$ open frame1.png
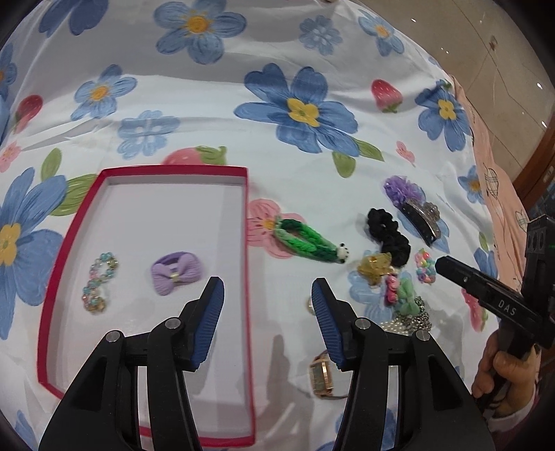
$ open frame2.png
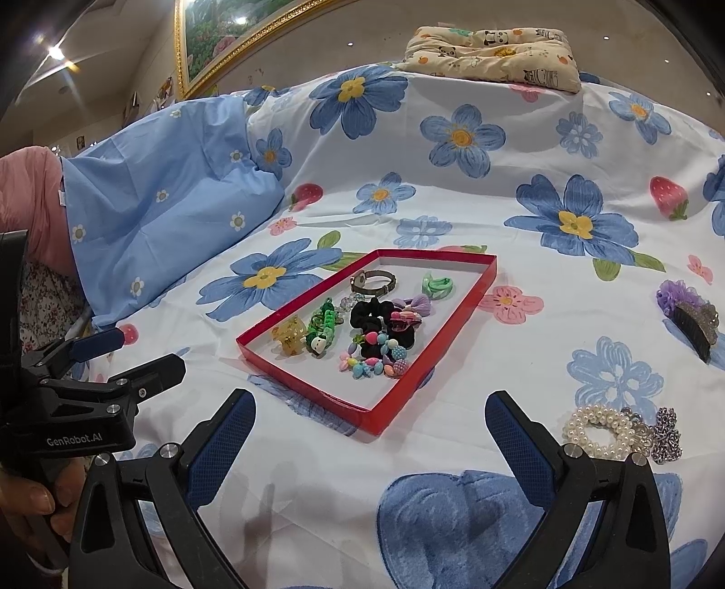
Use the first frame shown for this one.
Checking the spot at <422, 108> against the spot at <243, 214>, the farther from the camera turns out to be the spot at <422, 108>.
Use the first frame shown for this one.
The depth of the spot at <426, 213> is 300 millimetres.
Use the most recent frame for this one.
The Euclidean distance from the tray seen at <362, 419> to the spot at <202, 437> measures 128 millimetres.
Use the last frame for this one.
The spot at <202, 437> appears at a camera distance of 71 millimetres.
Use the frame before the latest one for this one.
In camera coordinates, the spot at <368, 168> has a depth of 366 millimetres.
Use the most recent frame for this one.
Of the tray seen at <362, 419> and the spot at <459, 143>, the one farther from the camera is the spot at <459, 143>.
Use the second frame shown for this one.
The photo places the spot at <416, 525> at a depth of 107 millimetres.
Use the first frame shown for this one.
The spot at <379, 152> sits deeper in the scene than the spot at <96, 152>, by 171 millimetres.
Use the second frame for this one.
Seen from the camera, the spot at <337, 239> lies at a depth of 564 millimetres.
